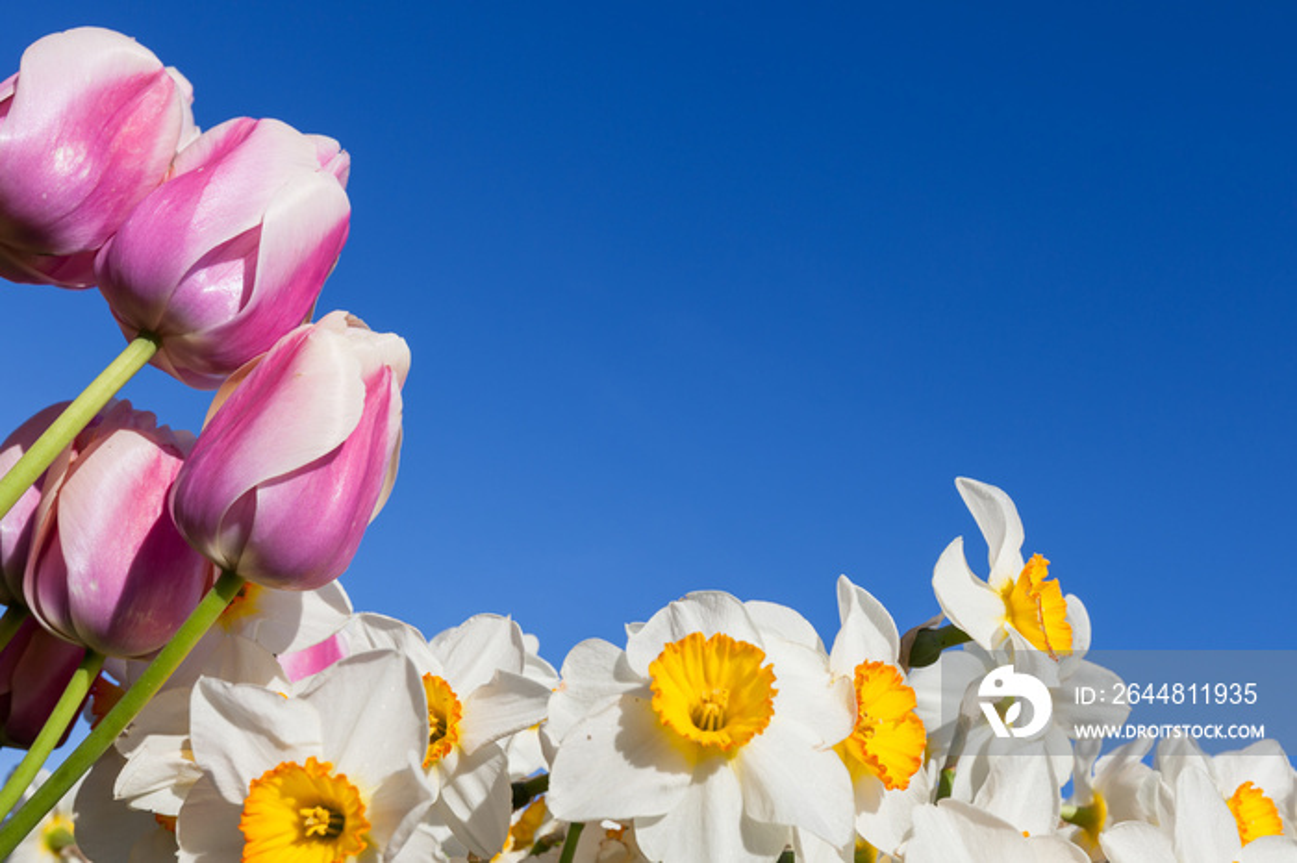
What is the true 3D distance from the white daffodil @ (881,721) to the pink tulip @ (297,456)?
The pink tulip @ (297,456) lies at a distance from the white daffodil @ (881,721) of about 17.0 cm.
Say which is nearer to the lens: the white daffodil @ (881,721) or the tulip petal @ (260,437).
Depth-wise, of the white daffodil @ (881,721) and the tulip petal @ (260,437), the nearer is the tulip petal.
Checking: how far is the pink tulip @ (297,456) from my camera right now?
The pink tulip @ (297,456) lies at roughly 34.6 cm from the camera.
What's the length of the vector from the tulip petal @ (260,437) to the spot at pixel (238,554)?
The vector from the tulip petal @ (260,437) to the spot at pixel (238,554) has a length of 2.7 cm.
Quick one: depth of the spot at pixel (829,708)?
Measured from the camera, the spot at pixel (829,708) is 40.2 cm away.
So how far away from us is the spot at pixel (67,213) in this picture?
The range from the camera to the spot at pixel (67,213) is 37.0 cm.
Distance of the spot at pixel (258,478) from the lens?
From where the picture was taken, the spot at pixel (258,478) is about 34.3 cm away.
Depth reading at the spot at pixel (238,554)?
The spot at pixel (238,554) sits 34.9 cm from the camera.
